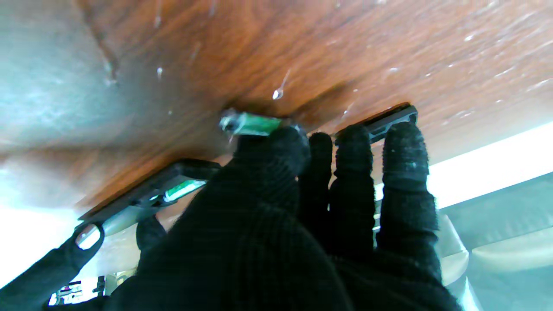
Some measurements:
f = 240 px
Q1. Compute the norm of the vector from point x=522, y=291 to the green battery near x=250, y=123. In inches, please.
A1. 21

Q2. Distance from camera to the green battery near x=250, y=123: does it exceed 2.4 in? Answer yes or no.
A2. Yes.

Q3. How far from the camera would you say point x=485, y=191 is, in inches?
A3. 16

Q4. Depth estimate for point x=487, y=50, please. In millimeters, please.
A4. 118

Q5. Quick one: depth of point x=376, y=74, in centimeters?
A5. 11

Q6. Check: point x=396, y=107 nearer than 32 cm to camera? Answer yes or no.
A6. Yes.

